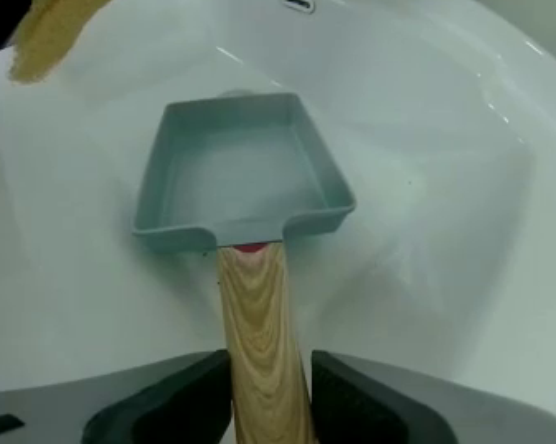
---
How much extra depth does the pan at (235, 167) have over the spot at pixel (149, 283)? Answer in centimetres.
Roughly 7.1 centimetres
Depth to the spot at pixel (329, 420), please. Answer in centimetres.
Roughly 7.3 centimetres
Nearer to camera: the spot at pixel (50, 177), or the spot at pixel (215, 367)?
The spot at pixel (215, 367)
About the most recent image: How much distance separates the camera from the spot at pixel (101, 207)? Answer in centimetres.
Roughly 21.8 centimetres
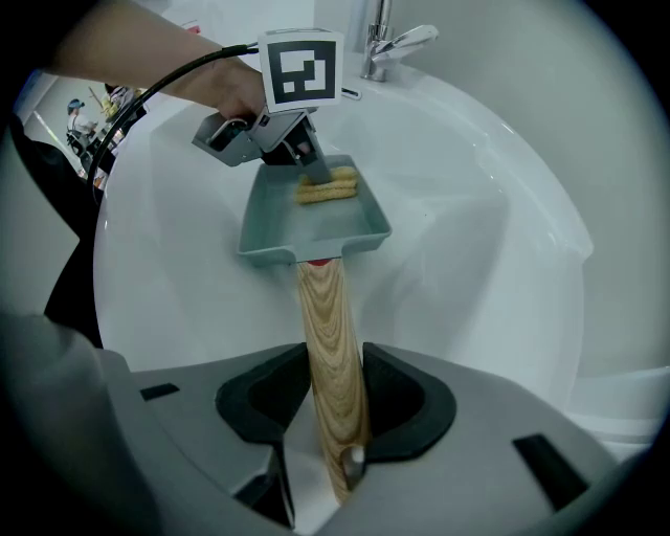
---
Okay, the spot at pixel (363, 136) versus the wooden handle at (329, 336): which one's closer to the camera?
The wooden handle at (329, 336)
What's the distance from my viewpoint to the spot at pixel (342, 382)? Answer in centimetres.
Roughly 8.0 centimetres
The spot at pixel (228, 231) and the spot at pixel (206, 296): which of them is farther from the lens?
The spot at pixel (228, 231)
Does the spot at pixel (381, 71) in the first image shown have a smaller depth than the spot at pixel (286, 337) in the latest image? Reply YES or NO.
NO
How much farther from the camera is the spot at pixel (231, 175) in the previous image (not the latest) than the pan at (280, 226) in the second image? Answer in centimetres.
3.5 centimetres
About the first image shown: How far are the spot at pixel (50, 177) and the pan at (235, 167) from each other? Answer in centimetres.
Roughly 22.8 centimetres
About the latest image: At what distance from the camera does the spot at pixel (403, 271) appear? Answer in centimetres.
Roughly 19.6 centimetres
